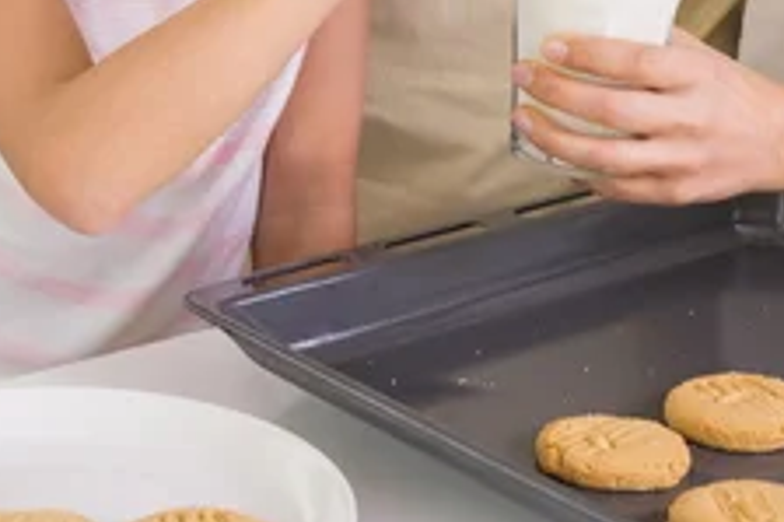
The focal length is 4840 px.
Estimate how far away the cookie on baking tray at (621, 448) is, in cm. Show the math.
Opposite edges: (533, 447), (691, 461)
Real size ≈ 5.8 cm
Apparent size = √((691 − 533)² + (461 − 447)²) = 159 px
Distance = focal length × real size / apparent size = 4840 × 5.8 / 159 = 176.6 cm
